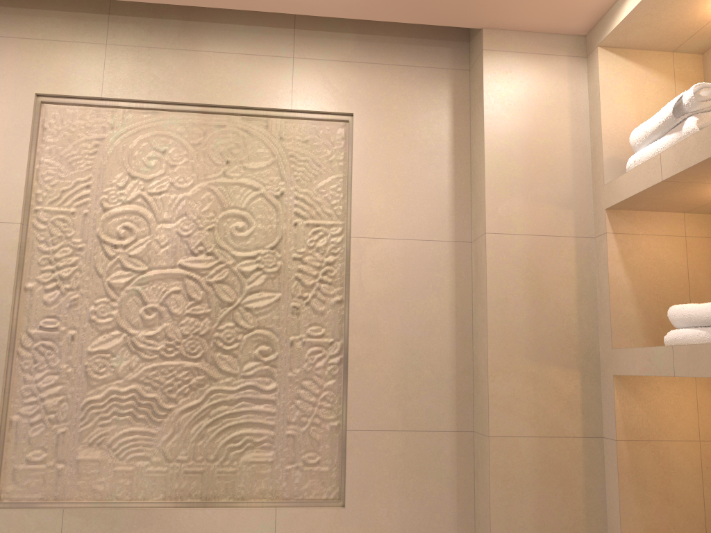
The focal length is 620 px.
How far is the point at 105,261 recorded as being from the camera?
6.64 feet

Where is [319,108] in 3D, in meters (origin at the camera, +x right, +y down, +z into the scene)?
(-0.13, -0.55, 2.16)

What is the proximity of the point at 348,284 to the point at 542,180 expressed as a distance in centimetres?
73

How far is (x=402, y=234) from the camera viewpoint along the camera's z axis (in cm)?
212

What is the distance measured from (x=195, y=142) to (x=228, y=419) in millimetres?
940

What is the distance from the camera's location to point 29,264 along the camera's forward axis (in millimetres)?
1996

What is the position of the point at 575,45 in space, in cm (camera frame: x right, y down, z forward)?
(77, -77, 214)

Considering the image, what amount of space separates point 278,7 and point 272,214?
2.22 feet

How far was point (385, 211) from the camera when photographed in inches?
83.7

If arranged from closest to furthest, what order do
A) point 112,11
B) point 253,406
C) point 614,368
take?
1. point 614,368
2. point 253,406
3. point 112,11

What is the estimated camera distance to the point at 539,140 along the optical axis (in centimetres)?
207

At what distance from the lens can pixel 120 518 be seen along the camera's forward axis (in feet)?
6.16

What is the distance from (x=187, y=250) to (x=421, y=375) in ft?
2.91

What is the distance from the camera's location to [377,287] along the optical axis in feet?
6.82

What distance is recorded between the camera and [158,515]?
1.89 meters

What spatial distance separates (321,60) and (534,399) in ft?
4.47

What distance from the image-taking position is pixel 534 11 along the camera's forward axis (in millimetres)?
2011

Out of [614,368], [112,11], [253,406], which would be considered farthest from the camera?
[112,11]

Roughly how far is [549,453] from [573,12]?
4.65ft

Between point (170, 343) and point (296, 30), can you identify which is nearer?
point (170, 343)

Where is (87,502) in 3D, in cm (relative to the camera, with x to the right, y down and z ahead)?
(-82, 73, 189)

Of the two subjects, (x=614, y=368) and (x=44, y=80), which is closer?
(x=614, y=368)

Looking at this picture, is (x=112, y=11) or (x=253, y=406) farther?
(x=112, y=11)
